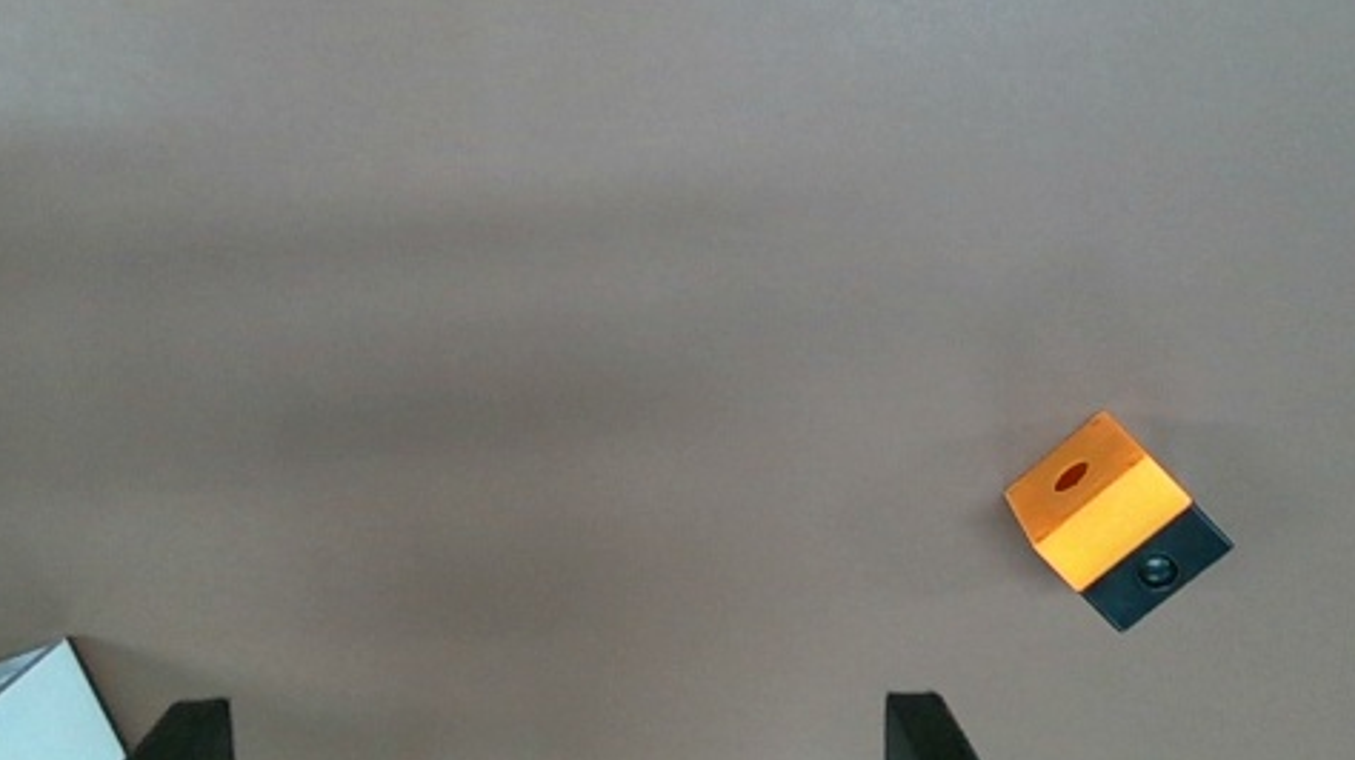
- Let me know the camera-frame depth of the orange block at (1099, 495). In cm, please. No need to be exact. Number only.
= 54
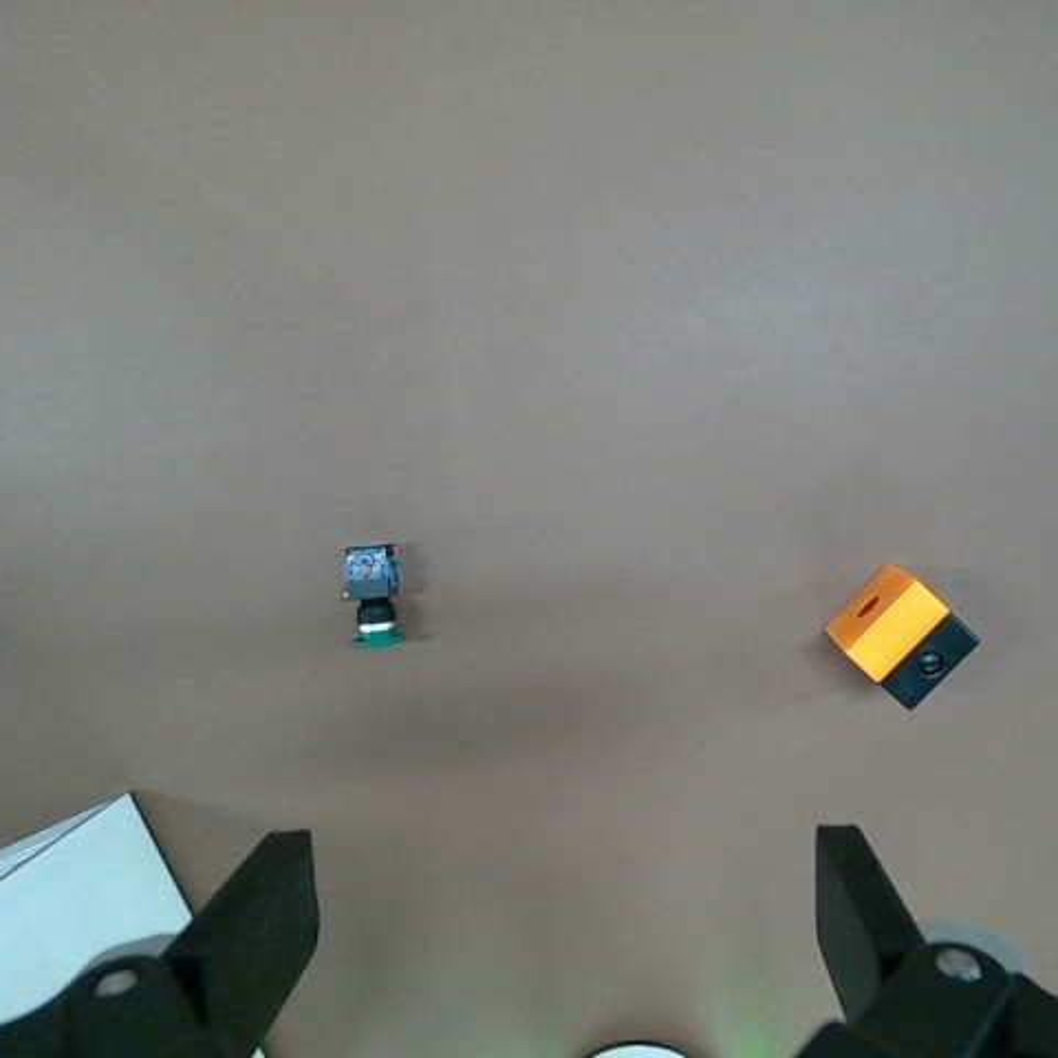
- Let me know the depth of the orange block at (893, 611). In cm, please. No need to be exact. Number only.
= 59
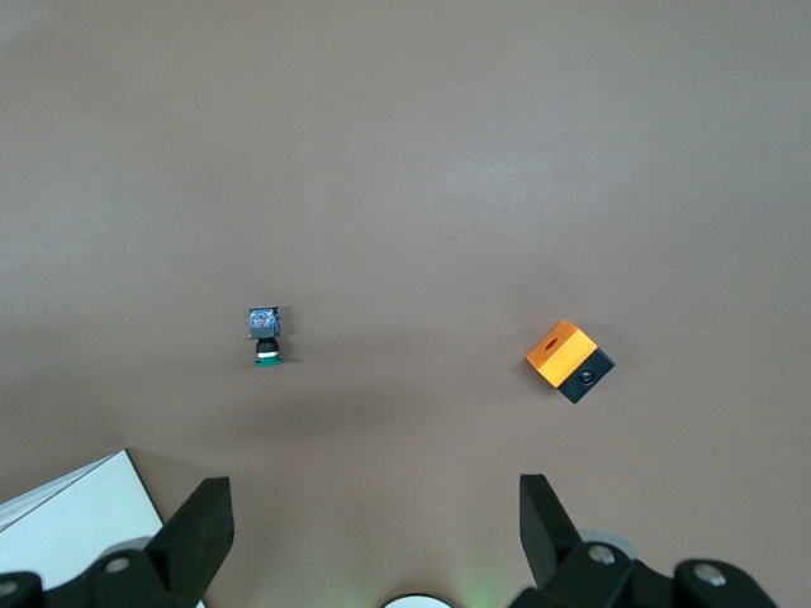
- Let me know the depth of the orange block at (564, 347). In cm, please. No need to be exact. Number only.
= 59
